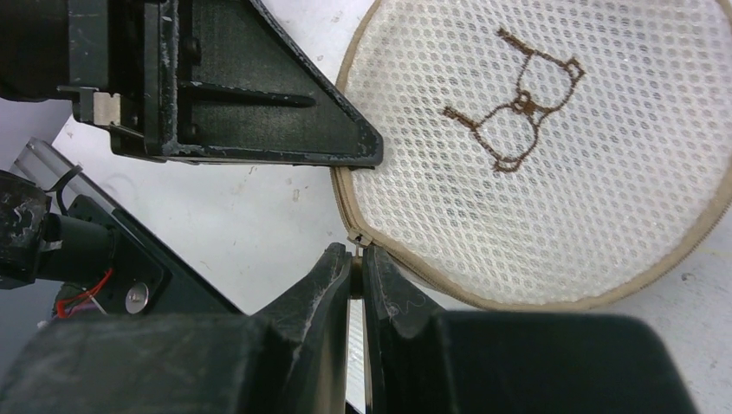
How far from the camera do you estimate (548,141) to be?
14.5 centimetres

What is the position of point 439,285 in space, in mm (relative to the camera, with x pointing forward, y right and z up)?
(146, 29, -30)

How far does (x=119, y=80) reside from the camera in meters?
0.12

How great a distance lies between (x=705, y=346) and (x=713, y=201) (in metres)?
0.11

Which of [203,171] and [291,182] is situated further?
[203,171]

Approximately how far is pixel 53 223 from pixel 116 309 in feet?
0.33

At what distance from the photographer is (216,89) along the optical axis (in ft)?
0.43

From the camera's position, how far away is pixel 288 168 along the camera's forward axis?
348 millimetres

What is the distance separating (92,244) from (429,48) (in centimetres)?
38.0

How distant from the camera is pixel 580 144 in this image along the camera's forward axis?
144 millimetres

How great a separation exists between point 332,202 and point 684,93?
0.23 m

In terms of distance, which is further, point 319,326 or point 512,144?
point 512,144

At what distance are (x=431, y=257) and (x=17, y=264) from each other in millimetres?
342

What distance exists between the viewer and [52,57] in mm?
123

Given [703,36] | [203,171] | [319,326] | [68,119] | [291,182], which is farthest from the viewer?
[68,119]

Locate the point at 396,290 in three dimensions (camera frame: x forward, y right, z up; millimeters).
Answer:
(95, 8, -21)

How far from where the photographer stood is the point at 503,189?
0.15 m

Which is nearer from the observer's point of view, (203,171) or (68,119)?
(203,171)

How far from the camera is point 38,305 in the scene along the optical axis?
0.43m

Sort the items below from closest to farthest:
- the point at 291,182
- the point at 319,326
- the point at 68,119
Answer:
the point at 319,326 → the point at 291,182 → the point at 68,119

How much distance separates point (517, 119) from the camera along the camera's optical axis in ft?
0.48

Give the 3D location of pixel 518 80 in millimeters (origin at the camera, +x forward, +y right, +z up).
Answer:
(146, 59, 49)

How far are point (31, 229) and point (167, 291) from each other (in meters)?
0.12
